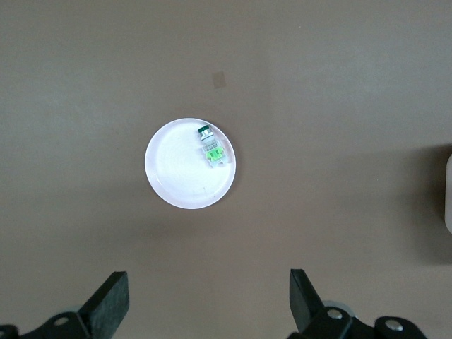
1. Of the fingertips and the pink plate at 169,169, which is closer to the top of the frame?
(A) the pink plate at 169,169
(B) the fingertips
A
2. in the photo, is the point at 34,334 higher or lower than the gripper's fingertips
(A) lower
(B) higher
A
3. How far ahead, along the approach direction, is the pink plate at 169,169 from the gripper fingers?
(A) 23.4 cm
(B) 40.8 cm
B
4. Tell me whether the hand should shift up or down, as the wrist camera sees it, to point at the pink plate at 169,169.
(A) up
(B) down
A
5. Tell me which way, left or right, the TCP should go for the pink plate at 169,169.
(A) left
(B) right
A
